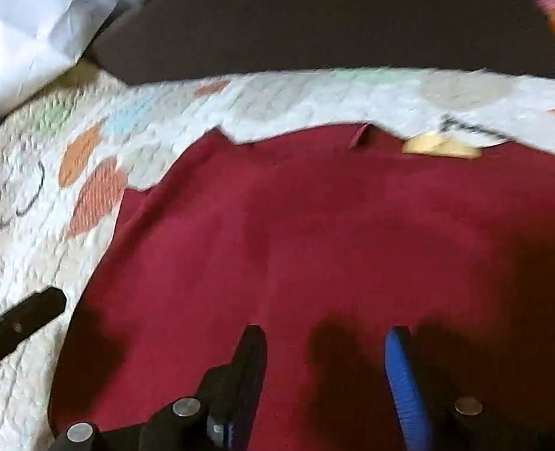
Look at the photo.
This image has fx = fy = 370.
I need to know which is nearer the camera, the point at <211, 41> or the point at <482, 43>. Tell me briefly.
The point at <482, 43>.

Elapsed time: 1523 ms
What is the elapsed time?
1523 ms

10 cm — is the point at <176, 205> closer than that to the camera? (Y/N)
N

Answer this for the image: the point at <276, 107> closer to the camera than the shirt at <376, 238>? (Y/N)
N

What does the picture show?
A dark red piece of fabric, possibly a garment, lies on a pale quilted cover with colorful patterns.

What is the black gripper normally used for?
Grasping and holding objects

